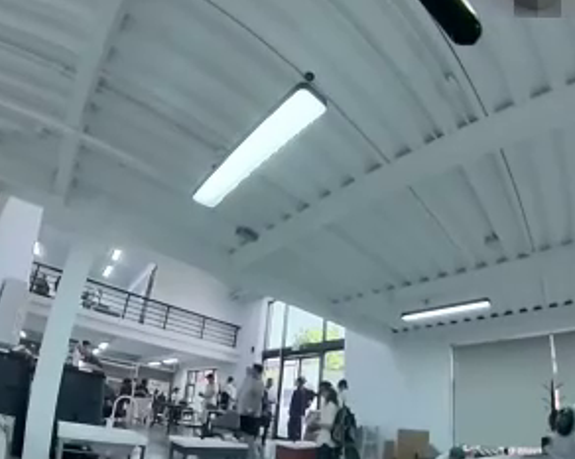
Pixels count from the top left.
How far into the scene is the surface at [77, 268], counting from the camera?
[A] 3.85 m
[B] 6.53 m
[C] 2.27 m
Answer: C
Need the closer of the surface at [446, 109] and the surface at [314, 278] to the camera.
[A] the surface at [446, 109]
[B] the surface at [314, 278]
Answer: A
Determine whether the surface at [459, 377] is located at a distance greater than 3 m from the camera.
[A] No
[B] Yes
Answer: B
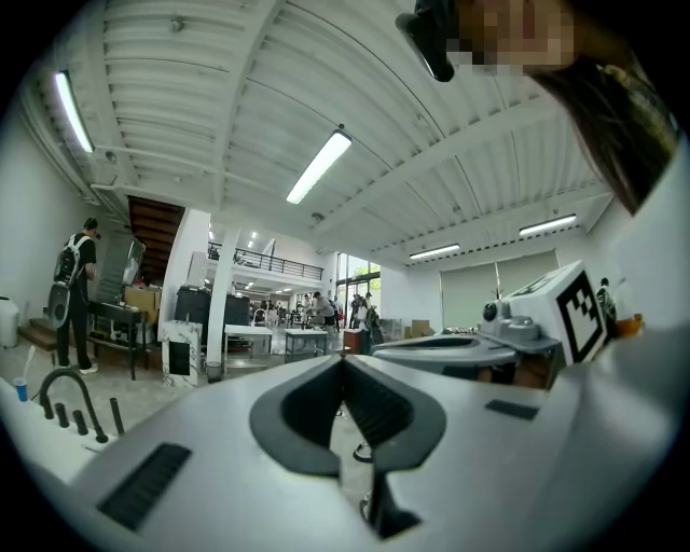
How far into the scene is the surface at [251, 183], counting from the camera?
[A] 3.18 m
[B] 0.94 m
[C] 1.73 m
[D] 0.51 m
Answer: C
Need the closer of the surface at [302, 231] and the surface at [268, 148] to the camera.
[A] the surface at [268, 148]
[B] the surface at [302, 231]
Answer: A
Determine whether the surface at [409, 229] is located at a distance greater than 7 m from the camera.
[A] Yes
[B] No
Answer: B
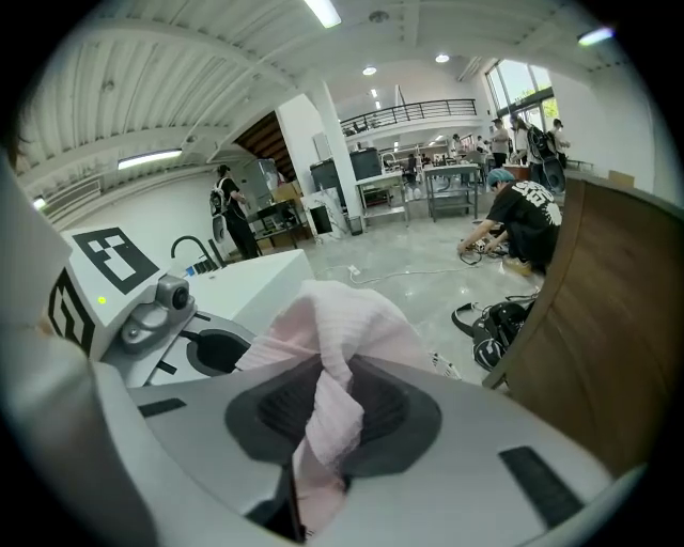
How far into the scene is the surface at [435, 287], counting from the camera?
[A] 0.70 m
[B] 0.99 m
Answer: B
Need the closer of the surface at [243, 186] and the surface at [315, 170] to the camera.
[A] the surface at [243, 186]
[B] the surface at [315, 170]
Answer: B
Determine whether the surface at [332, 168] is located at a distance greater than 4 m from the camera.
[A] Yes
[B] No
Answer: B
